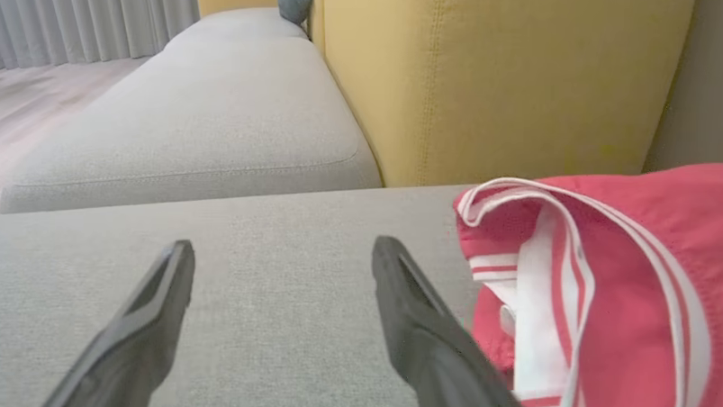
(1) Does the surface at (x=618, y=67) fall at a range of less than 400 mm from the camera? Answer yes or no.
Solution: No.
(2) How far from the camera would you say the surface at (x=162, y=366) is? I need it in mm.
Solution: 77
(3) I'd like the distance from the camera to the surface at (x=515, y=309). I need it in mm.
Solution: 222
(4) Distance of the surface at (x=243, y=139) from the lens? I need it in mm.
Solution: 628
